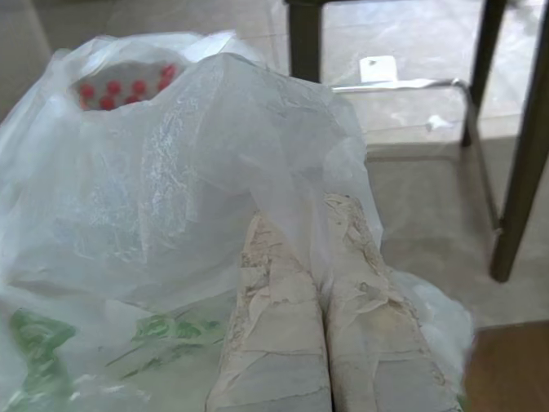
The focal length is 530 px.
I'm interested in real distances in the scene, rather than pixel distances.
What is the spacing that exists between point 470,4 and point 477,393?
1488 mm

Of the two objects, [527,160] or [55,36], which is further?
[55,36]

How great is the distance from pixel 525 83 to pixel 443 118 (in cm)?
30.4

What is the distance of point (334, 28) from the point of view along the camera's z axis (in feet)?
5.925

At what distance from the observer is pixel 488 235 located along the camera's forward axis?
105.9 cm

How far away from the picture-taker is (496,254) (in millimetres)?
931

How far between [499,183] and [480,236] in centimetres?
18.0

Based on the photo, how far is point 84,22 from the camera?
2009mm

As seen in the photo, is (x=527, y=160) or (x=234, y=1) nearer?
(x=527, y=160)

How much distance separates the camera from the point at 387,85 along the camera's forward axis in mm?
1319

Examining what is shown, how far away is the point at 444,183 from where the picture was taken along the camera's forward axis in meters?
1.187

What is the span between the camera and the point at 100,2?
2148mm

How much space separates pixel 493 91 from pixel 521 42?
0.322 m

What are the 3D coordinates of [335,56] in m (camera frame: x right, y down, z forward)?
(0.187, -0.456, 1.656)

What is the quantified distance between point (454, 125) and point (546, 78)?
0.652 meters

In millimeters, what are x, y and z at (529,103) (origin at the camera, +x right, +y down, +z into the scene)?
(352, -141, 744)

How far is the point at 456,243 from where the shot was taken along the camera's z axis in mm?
1050

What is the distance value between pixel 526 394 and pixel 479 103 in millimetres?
650

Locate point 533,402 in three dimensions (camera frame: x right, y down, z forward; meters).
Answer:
(0.398, 0.303, 0.796)

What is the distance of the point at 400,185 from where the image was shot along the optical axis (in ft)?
3.910

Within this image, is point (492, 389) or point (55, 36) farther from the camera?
point (55, 36)
